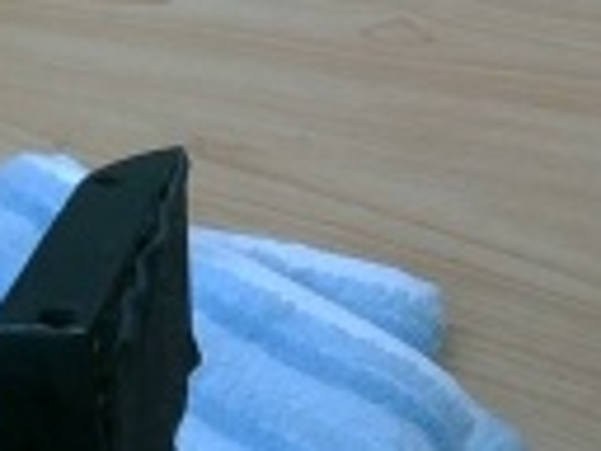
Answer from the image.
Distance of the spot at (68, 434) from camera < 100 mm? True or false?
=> true
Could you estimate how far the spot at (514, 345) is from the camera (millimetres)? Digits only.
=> 221
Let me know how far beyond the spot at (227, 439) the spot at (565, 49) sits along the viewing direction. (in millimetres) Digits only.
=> 82
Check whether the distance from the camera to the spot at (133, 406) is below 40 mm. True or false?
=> false
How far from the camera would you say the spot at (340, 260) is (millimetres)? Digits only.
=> 221
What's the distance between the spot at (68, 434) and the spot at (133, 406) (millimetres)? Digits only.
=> 6
